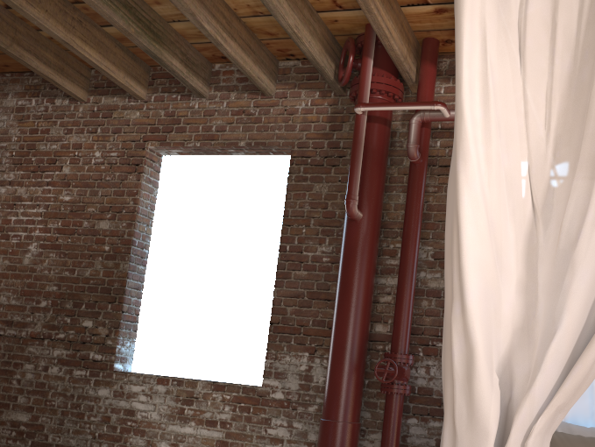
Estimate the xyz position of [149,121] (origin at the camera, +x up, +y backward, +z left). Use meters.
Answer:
(0.82, -6.52, 1.19)

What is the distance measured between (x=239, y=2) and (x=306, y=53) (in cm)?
56

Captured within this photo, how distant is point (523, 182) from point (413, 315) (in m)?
3.67

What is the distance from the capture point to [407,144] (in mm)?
5130

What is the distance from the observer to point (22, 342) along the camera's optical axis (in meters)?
6.54

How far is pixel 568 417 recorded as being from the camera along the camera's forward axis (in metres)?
3.49

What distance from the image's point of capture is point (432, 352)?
512 centimetres

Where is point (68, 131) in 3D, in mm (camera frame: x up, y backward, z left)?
(769, -6839, 1919)

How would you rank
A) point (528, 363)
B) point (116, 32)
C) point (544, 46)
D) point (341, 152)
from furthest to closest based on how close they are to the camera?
point (116, 32)
point (341, 152)
point (544, 46)
point (528, 363)

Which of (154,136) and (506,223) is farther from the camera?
(154,136)

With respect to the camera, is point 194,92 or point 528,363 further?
point 194,92

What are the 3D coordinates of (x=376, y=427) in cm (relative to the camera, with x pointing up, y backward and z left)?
(-139, -516, -54)

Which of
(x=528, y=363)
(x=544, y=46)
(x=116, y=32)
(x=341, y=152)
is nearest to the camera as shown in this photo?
(x=528, y=363)

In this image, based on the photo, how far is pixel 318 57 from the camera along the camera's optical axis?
17.6 feet

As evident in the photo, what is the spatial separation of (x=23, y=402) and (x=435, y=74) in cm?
414

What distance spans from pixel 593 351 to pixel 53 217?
19.2 feet

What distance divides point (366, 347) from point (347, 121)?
172 cm

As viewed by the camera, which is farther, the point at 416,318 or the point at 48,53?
the point at 48,53

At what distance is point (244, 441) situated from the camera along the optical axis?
5.53m

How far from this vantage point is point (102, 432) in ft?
19.8

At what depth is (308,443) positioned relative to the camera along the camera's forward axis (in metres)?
5.33

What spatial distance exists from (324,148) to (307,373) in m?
1.67

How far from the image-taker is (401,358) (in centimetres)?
491
